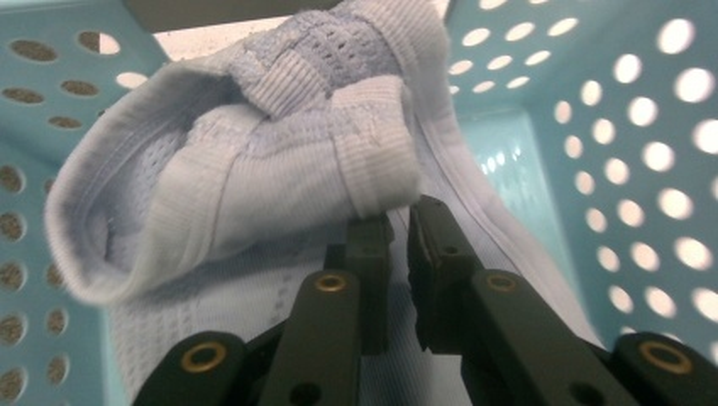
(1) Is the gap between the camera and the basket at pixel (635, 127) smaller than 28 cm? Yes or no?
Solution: Yes.
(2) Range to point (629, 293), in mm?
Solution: I'd say 128 mm.
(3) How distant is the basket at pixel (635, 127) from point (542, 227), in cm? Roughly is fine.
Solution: I get 5 cm.
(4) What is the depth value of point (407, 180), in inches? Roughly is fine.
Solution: Estimated at 3 in.
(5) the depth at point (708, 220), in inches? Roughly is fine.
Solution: 4 in.
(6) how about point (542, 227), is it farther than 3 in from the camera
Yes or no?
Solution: Yes.
